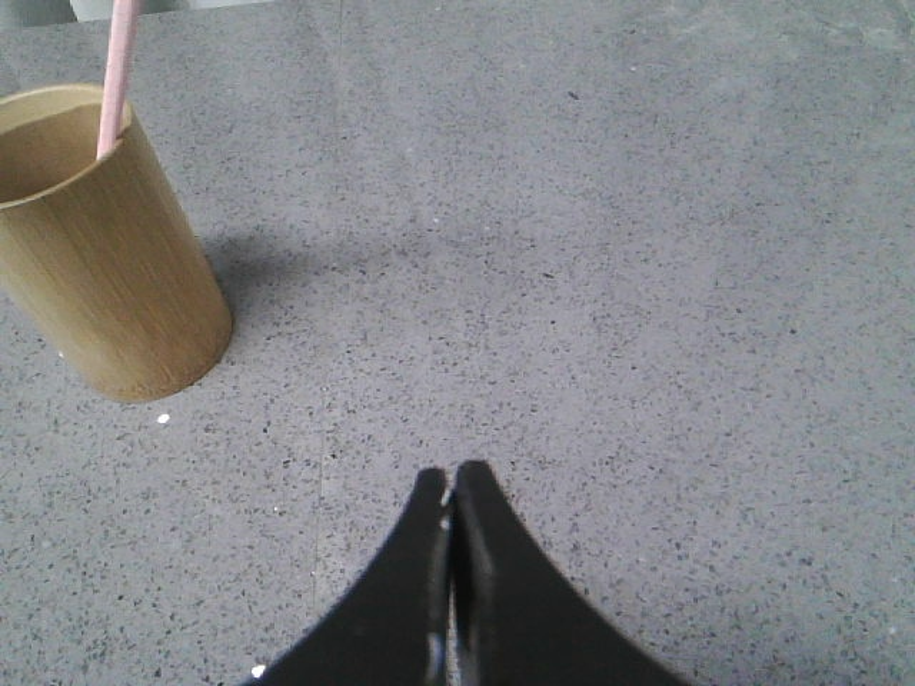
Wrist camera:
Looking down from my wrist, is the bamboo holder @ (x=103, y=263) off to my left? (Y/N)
Y
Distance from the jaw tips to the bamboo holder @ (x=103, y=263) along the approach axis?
176 millimeters
